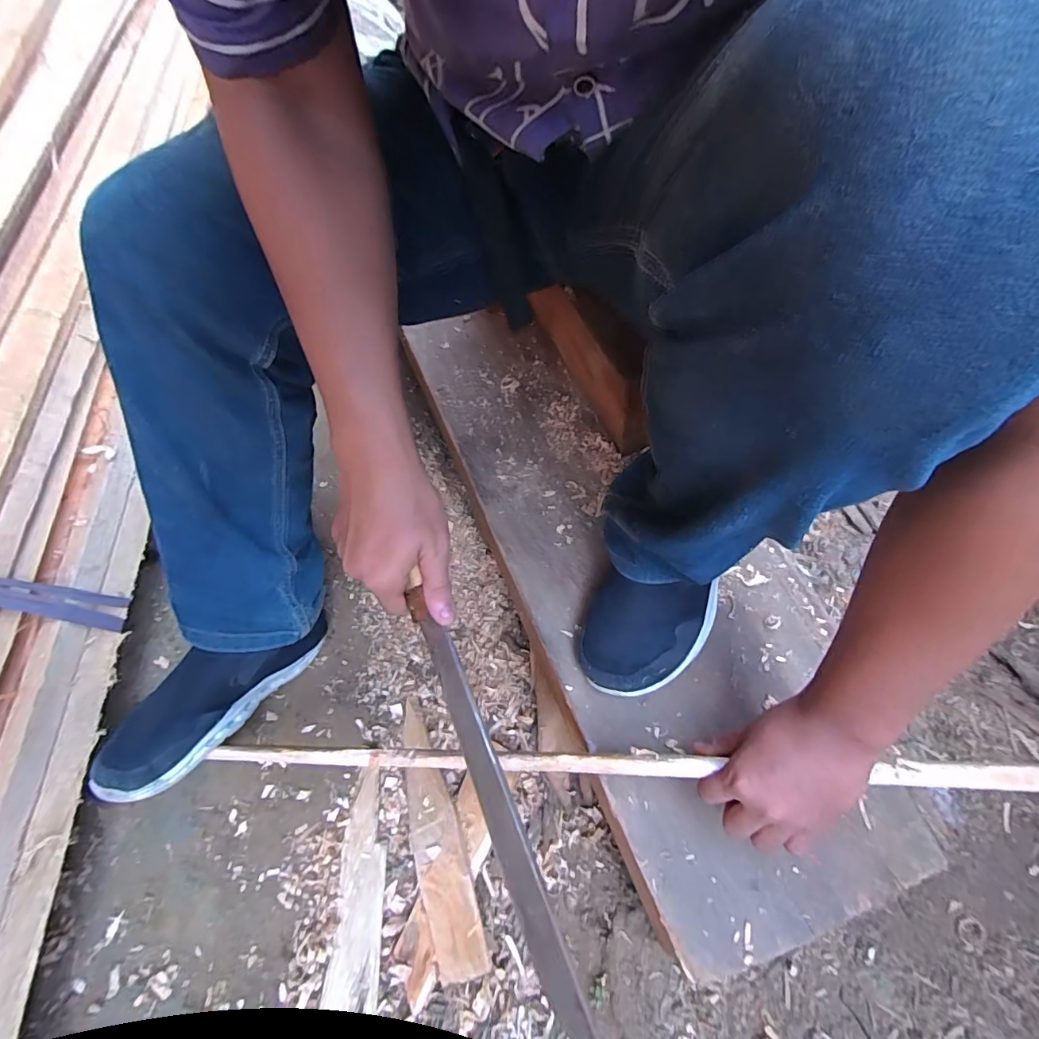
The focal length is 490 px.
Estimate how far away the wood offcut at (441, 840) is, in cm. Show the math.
Edges: (407, 699), (468, 981)
Physical span ≈ 33.7 cm
Span in the image = √((468 − 407)² + (981 − 699)²) = 289 px
Distance = focal length × physical span / span in the image = 490 × 33.7 / 289 = 57.1 cm
